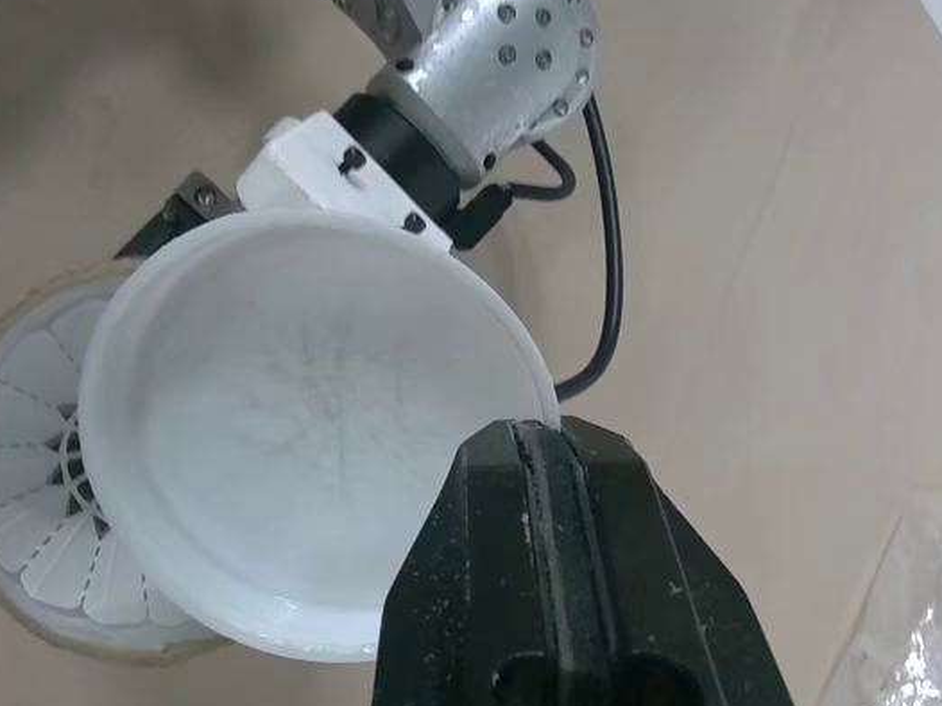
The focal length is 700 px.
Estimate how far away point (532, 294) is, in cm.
31.4
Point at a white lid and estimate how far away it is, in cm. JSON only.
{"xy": [289, 377], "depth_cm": 11.2}
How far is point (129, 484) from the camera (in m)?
0.10
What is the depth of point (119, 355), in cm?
9.5
